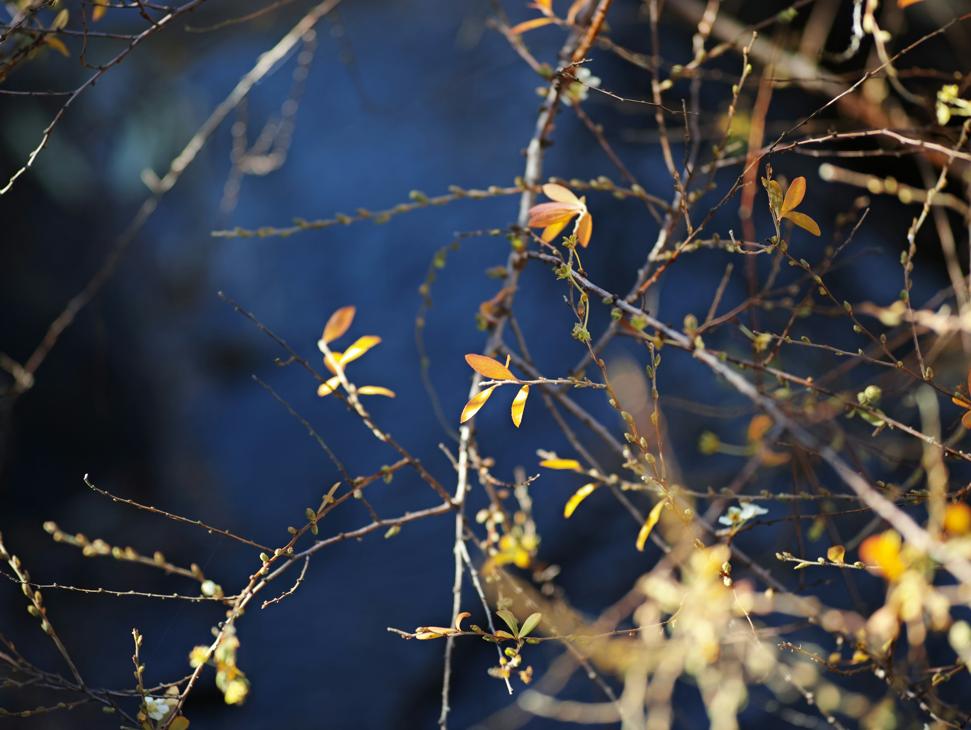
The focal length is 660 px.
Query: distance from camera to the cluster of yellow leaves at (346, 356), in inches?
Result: 5.9 inches from the camera.
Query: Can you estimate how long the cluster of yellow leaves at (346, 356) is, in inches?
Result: It's 0.8 inches long.
